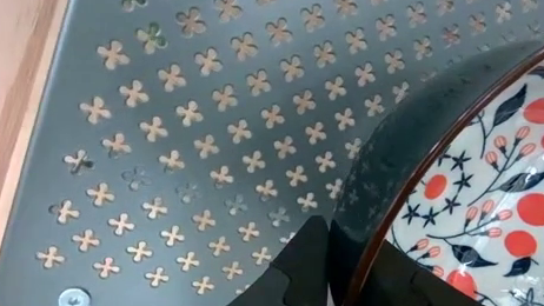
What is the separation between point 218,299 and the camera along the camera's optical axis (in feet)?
0.450

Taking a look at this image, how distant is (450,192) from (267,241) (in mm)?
65

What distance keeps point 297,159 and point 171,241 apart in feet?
0.162

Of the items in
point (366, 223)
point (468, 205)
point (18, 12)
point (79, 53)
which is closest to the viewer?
point (366, 223)

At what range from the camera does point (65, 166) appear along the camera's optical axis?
11.2cm

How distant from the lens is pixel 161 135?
4.55 inches

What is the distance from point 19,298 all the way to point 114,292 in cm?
2.6

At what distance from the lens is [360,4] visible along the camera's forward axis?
118mm

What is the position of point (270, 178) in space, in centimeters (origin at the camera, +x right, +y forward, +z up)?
(0.0, 12.8, -0.9)

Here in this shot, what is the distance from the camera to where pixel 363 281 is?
0.074 metres

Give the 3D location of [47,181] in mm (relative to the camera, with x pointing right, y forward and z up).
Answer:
(-63, 112, -8)

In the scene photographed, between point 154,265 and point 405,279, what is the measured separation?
89 mm

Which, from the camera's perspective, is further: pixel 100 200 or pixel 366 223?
pixel 100 200

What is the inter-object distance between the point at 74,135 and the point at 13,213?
0.094 ft

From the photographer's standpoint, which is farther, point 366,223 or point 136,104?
point 136,104

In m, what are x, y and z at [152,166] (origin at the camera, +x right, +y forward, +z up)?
(-0.036, 0.118, -0.004)

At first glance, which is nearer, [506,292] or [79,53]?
[79,53]

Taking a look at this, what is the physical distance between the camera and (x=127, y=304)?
0.424ft

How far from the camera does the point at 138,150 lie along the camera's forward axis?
11.5 centimetres

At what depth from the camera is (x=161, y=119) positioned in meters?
0.114

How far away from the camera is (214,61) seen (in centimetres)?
11.2

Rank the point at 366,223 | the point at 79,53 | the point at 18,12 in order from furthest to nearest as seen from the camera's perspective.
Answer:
the point at 18,12 > the point at 79,53 > the point at 366,223
